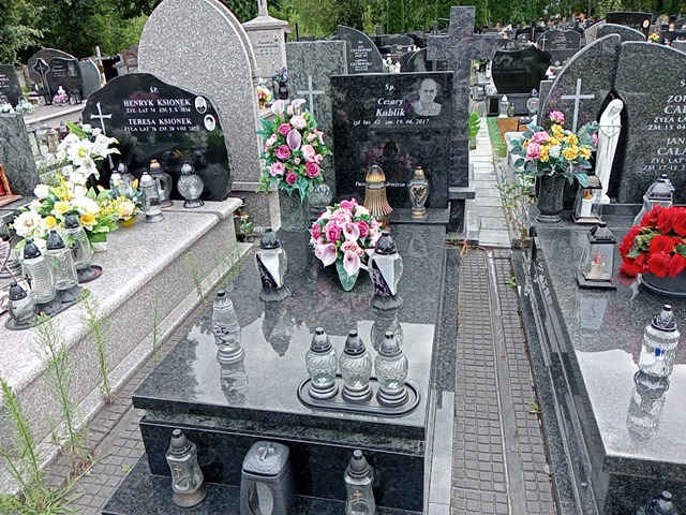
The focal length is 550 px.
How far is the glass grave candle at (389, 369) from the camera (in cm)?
152.4
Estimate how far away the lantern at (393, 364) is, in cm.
152.4
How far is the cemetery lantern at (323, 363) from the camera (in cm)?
180.1
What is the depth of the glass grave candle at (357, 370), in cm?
177.0
